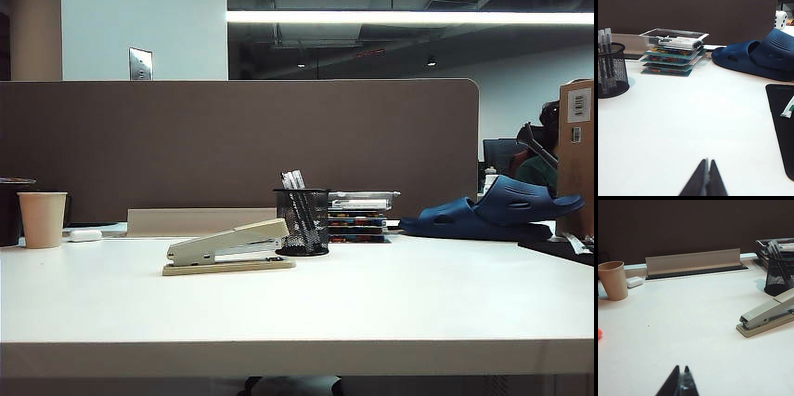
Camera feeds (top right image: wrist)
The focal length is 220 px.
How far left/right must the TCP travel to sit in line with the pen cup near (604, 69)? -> 25.4 centimetres to the left.
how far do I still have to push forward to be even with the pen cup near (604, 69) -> About 33.3 centimetres.
